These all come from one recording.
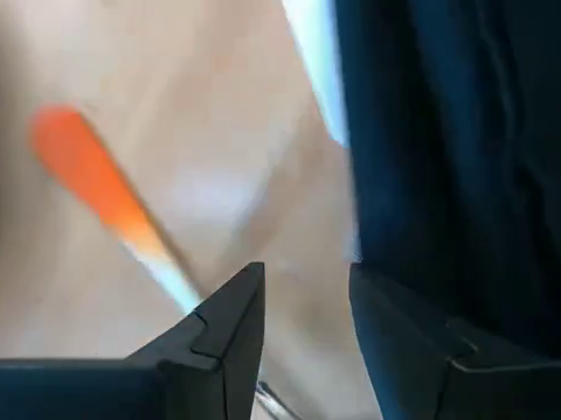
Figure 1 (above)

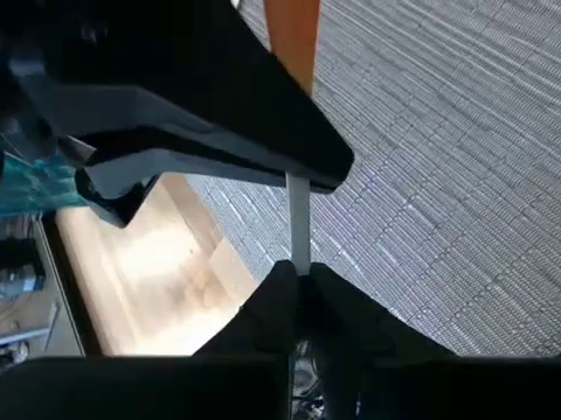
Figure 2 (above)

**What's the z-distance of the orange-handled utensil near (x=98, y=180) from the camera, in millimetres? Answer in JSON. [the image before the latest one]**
{"result_mm": 131}

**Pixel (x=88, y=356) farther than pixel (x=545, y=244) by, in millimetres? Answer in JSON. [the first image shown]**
{"result_mm": 27}

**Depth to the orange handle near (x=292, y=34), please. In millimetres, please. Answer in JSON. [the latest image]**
{"result_mm": 92}

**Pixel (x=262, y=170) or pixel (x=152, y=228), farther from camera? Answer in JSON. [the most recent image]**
{"result": "pixel (x=152, y=228)"}

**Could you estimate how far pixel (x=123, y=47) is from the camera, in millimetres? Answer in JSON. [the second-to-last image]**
{"result_mm": 127}

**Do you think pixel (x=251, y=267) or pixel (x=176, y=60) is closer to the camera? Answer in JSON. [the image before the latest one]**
{"result": "pixel (x=251, y=267)"}

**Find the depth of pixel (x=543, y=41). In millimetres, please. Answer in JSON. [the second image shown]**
{"result_mm": 159}

